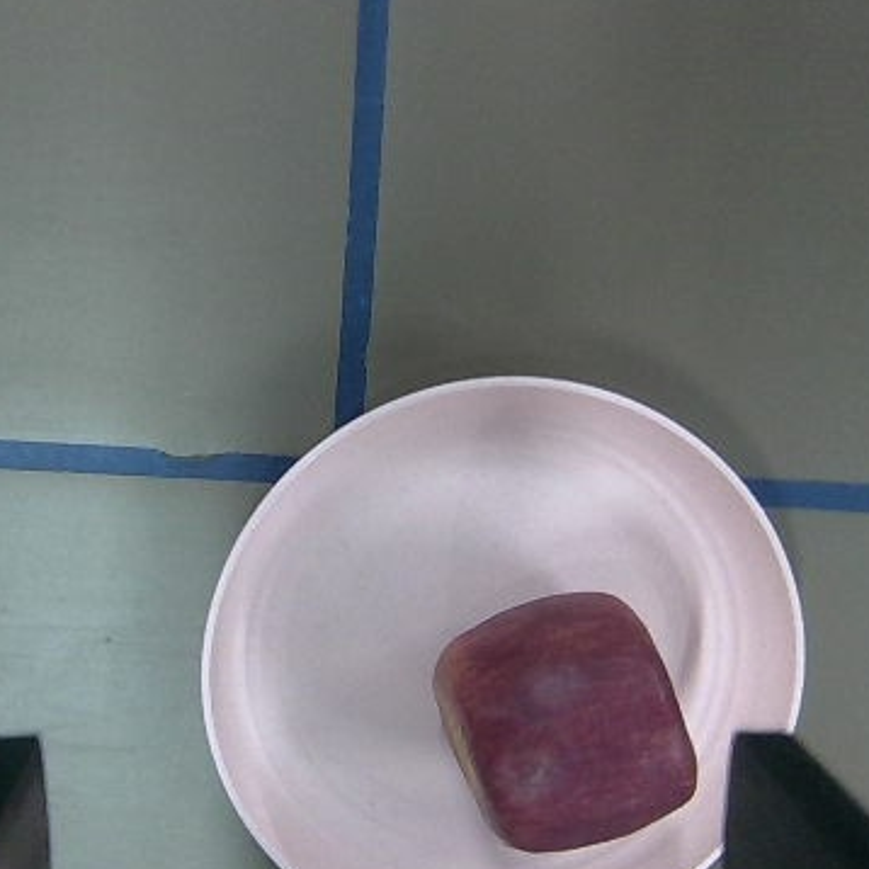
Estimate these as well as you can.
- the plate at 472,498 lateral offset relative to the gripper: Right: 4 centimetres
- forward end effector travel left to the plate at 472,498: 23 centimetres
